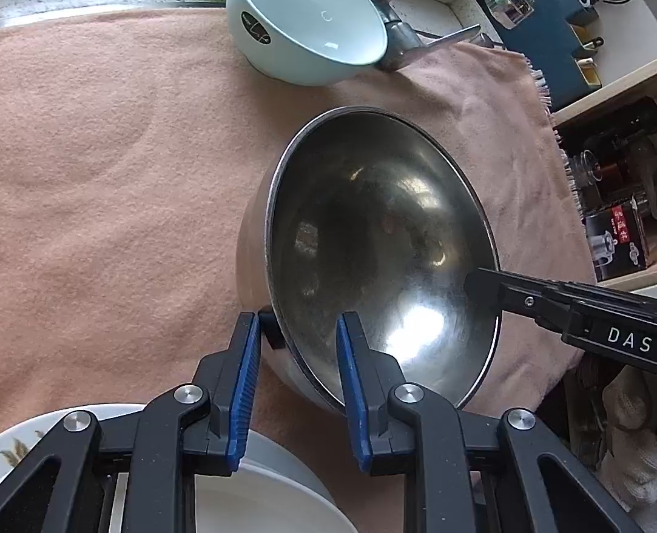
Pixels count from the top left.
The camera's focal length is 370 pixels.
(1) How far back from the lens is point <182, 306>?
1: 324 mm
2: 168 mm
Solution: 2
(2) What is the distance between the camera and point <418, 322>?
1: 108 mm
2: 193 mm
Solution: 2
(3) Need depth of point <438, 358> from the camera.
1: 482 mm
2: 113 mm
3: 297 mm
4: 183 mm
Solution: 4
